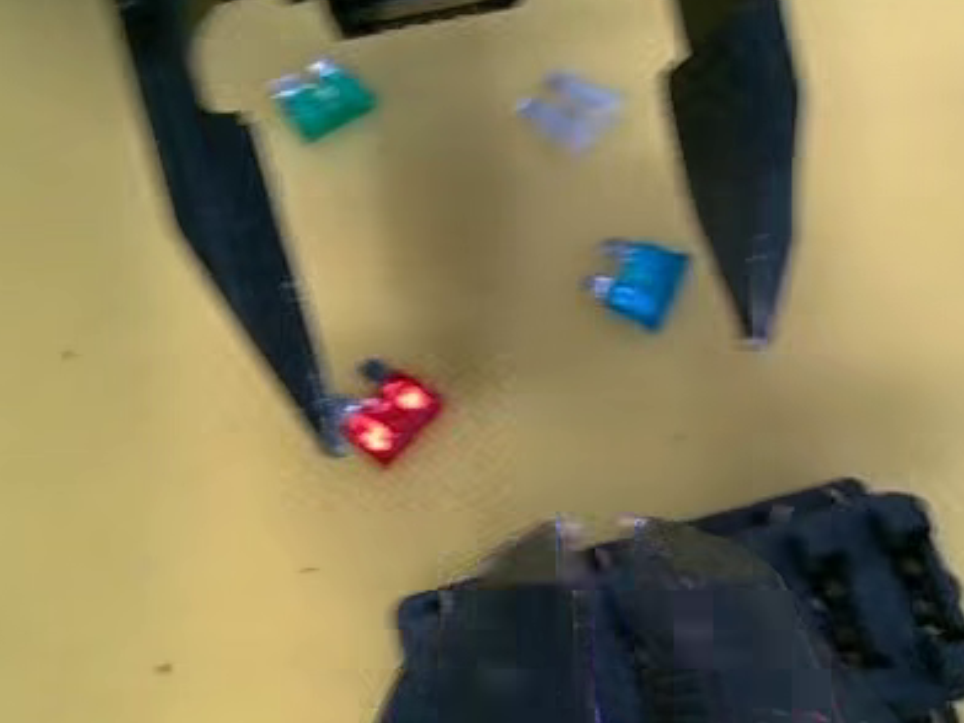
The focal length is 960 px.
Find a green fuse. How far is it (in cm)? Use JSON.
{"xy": [323, 104], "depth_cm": 21.3}
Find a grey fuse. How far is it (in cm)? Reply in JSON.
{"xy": [566, 109], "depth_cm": 22.2}
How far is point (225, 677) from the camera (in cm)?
17.4
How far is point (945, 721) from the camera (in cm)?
16.8
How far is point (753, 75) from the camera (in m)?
0.147
